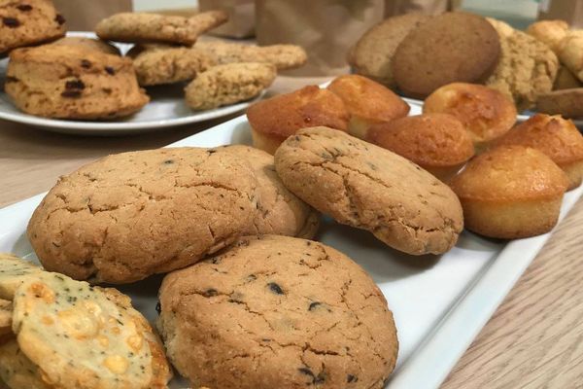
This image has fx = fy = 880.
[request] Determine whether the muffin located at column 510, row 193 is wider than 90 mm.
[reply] no
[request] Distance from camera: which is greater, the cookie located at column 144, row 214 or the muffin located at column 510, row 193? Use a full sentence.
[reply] Between the cookie located at column 144, row 214 and the muffin located at column 510, row 193, the object deeper in the scene is the muffin.
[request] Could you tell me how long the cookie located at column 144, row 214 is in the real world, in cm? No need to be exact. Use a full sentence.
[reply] Judging from the image, the cookie located at column 144, row 214 is about 8 cm long.
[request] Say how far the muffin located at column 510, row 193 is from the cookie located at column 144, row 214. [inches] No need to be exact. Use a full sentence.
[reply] The segment joining the muffin located at column 510, row 193 and the cookie located at column 144, row 214 has a length of 6 in.
